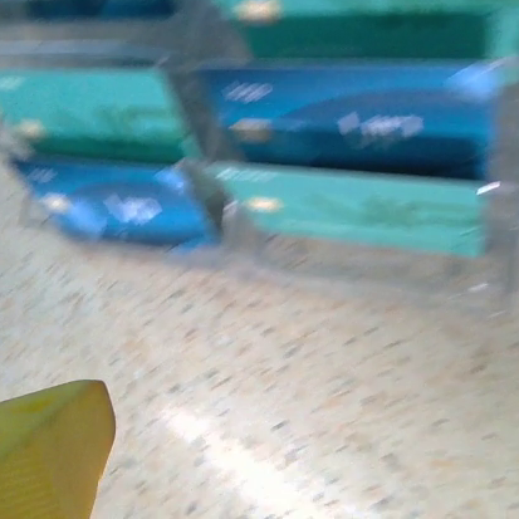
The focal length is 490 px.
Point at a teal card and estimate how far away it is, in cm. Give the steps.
Pixel: (392, 211)
Edges: (236, 200), (486, 220)
Size in pixels = √((486 - 236)² + (220 - 200)²) = 251 px
Real size ≈ 8.6 cm
Distance from the camera = focal length × real size / size in pixels = 490 × 8.6 / 251 = 16.8 cm
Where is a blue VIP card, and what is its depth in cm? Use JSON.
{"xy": [146, 205], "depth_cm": 18.9}
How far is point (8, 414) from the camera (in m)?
0.076
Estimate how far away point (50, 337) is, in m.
0.227
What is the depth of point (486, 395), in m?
0.168
